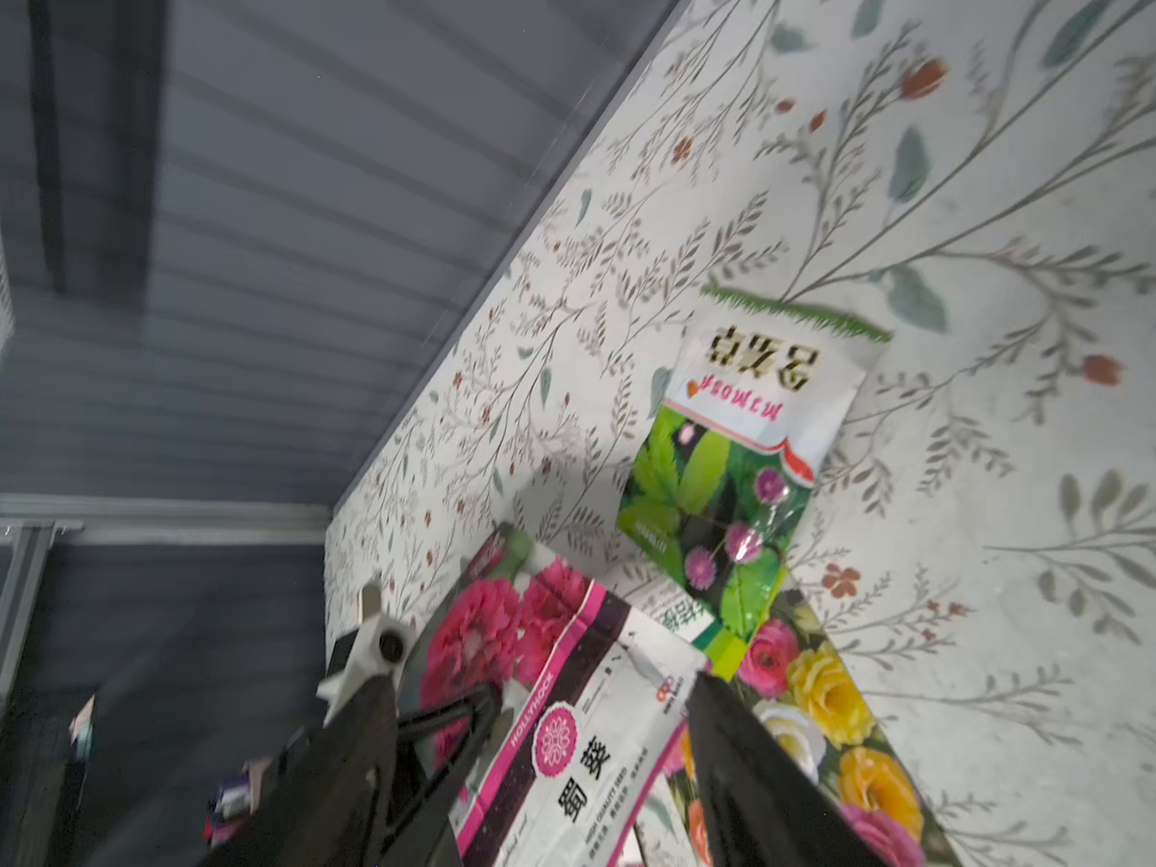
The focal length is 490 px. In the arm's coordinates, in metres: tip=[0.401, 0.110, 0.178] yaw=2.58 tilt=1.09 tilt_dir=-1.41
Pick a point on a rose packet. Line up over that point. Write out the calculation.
Rose packet: pixel (846, 712)
Going straight down, the gripper lands at: (882, 636)
Error right in the picture ≈ -0.018 m
Error up in the picture ≈ -0.029 m
Picture right, in the arm's axes = (cos(yaw), sin(yaw)) = (cos(2.58), sin(2.58)) = (-0.846, 0.533)
Picture up, in the arm's axes = (-sin(yaw), cos(yaw)) = (-0.533, -0.846)
Move = error right × picture right + error up × picture up = -0.018 × (-0.846, 0.533) + (-0.029) × (-0.533, -0.846) = (0.031, 0.015) m
New position = tip + move = (0.401, 0.110) + (0.031, 0.015) = (0.432, 0.125) m
Distance to move = √(0.031² + 0.015²) = 0.034 m
Lined up already (within 0.02 m)? 0.034 ≥ 0.02, so no
